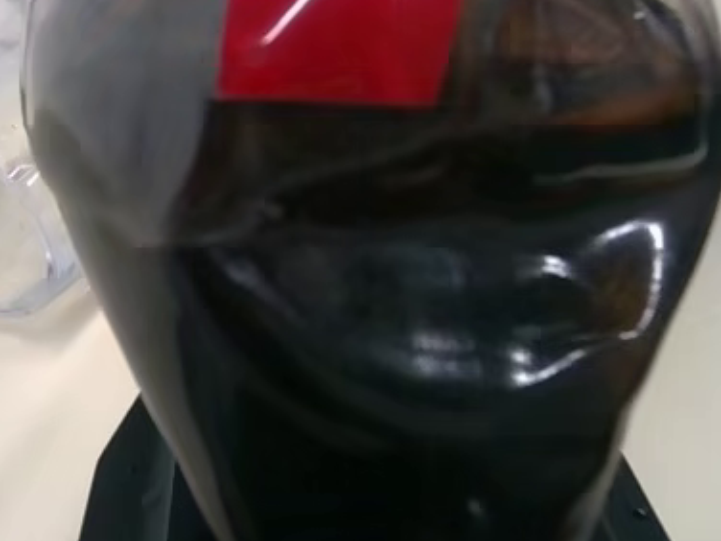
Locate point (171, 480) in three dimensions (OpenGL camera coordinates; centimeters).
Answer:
(-1.7, -1.8, -6.6)

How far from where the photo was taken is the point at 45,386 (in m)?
0.177

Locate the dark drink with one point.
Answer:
(418, 332)

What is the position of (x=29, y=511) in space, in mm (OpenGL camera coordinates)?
(-68, -50, -152)

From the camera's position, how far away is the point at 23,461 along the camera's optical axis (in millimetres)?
160

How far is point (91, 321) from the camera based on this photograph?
0.630 ft

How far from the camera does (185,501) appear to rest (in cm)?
6.5

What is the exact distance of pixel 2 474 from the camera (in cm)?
15.8

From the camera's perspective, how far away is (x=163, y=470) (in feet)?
0.218

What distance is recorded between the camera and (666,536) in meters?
0.079

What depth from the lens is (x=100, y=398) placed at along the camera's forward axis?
0.573 feet
